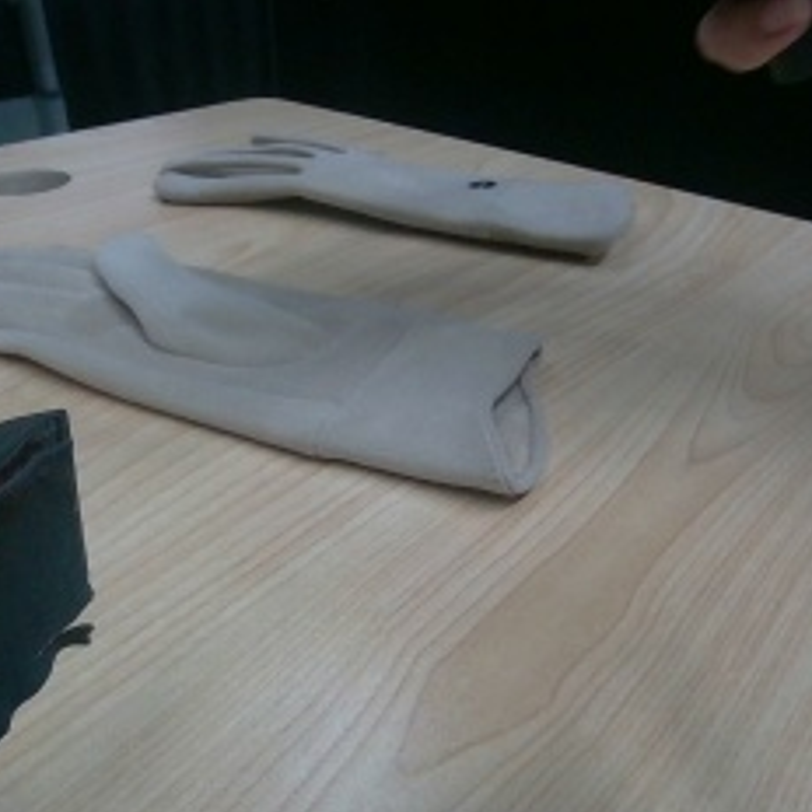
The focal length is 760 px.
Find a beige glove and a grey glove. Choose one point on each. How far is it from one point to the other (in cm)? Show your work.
Beige glove: pixel (554, 215), depth ≈ 35.4 cm
Grey glove: pixel (379, 386), depth ≈ 25.3 cm
Difference across the image ≈ 11.7 cm
Depth difference = 35.4 - 25.3 = 10.1 cm
Total distance = √(difference across the image² + depth difference²) = √(11.7² + 10.1²) = 15.5 cm
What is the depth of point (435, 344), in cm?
27.4
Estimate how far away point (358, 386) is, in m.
0.253
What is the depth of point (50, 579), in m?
0.085
